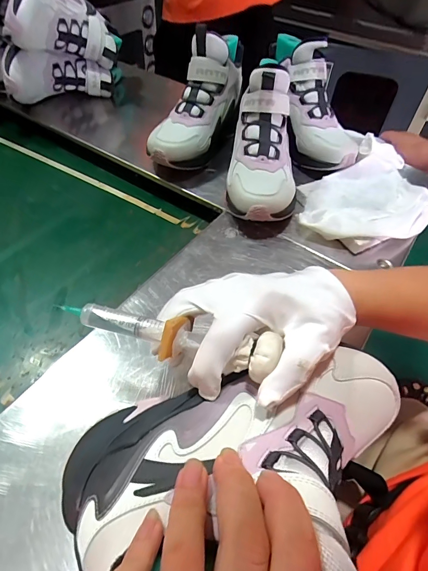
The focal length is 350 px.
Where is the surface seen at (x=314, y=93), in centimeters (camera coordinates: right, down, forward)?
(14.9, -28.5, 51.8)

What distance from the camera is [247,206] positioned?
0.420 meters

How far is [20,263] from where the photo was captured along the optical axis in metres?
0.454

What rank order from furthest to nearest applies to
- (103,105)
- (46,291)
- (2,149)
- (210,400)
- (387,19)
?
(387,19) > (103,105) > (2,149) > (46,291) > (210,400)

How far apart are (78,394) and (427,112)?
1613 millimetres

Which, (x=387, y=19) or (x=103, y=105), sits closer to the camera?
(x=103, y=105)

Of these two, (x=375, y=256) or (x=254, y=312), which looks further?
(x=375, y=256)

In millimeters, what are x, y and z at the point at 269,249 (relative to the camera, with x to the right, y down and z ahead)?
(70, -46, 443)

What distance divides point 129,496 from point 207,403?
0.227 ft

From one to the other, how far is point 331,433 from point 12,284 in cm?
39.7

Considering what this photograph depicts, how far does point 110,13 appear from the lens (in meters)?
1.436

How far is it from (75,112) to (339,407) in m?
0.720

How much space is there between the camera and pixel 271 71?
1.343 ft

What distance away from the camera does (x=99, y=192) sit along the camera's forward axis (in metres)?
0.558

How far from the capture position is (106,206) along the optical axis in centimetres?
53.5

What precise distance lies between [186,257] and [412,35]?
53.53 inches

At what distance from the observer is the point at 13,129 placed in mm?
666

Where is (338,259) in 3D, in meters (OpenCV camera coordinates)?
(0.159, -0.033, 0.446)

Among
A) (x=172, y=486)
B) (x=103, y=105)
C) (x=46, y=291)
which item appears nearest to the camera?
(x=172, y=486)

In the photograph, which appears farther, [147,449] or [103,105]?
[103,105]

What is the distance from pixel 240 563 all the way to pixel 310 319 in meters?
0.140

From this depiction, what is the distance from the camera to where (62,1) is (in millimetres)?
568

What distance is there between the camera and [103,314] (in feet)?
0.808
